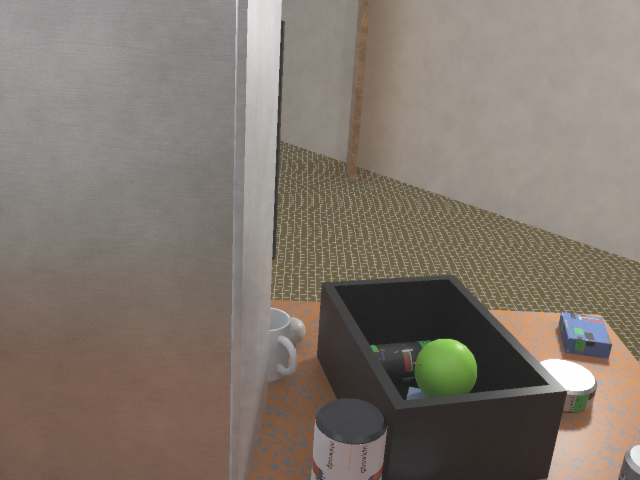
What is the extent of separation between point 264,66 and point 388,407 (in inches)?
14.57

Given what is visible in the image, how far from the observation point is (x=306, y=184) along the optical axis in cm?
392.1

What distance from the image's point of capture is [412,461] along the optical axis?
763mm

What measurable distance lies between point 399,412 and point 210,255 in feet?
0.90

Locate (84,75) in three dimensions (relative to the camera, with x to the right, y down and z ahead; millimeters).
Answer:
(-180, -126, 545)

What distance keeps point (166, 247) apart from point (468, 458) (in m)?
0.42

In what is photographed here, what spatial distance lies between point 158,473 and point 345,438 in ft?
0.60

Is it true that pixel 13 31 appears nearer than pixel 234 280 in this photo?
Yes

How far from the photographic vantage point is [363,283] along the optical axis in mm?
1001

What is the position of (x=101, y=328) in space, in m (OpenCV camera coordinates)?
(-0.192, 0.078, 0.628)

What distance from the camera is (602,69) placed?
309.3 cm

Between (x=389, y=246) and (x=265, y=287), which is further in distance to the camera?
(x=389, y=246)

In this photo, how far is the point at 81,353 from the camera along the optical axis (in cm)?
63.9

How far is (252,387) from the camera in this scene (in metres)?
0.76

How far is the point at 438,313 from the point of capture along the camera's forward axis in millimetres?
1051

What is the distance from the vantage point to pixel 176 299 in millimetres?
612

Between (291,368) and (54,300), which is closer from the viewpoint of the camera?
(54,300)
